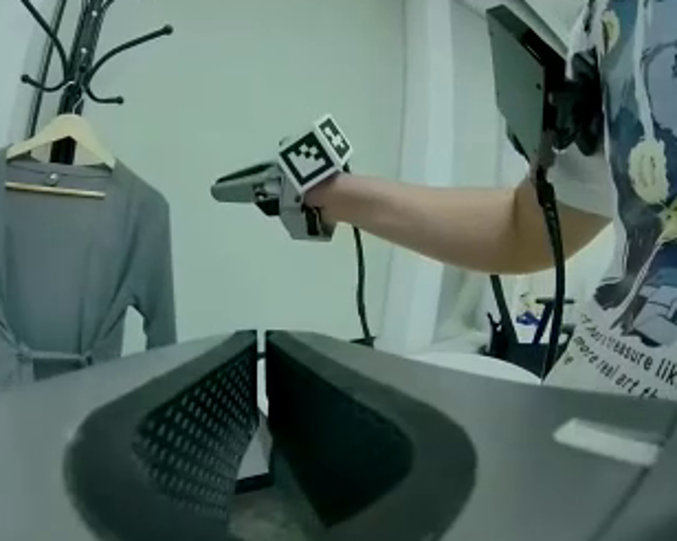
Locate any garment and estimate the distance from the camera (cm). (47, 265), 47.9 cm
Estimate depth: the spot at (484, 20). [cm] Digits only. 178.7
